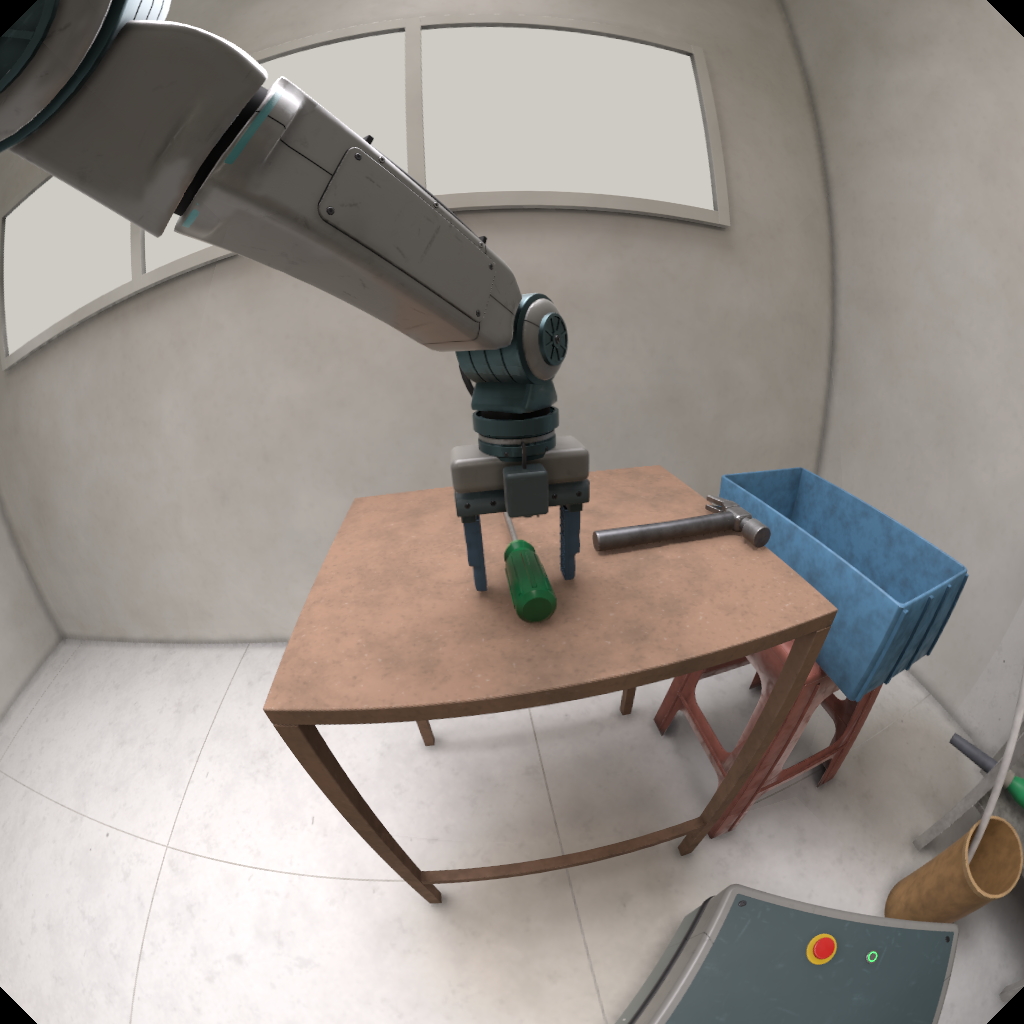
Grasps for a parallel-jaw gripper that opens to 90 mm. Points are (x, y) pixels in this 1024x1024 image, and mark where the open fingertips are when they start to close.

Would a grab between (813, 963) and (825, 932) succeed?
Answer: Yes

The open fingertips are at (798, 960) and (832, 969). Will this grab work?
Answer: No

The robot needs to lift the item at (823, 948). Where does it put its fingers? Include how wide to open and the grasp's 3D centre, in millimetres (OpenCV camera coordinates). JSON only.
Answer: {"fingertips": [[806, 943], [839, 953]], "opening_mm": 58, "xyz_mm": [395, 555, 208]}

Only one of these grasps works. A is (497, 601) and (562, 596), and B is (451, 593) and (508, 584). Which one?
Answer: A

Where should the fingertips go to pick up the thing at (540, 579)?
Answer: [[498, 597], [556, 587]]

